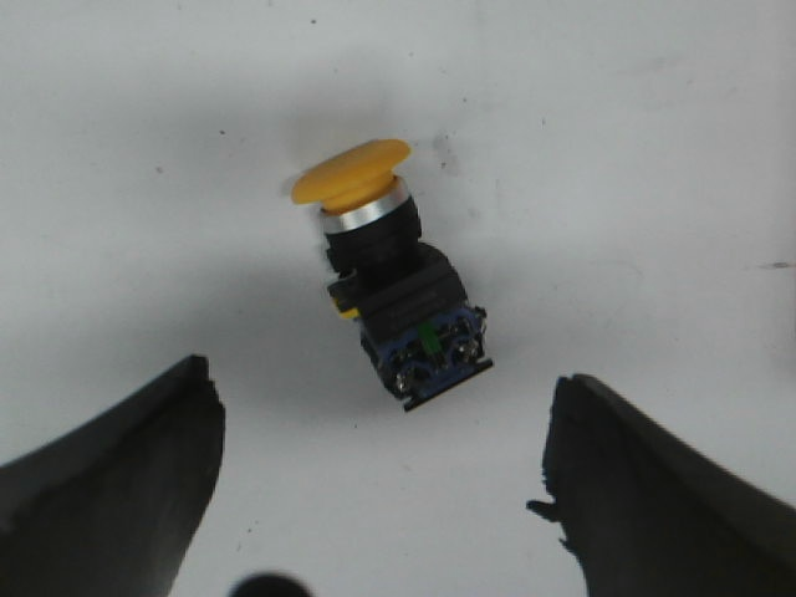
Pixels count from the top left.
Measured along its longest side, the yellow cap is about 4 cm.
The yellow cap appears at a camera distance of 18 cm.
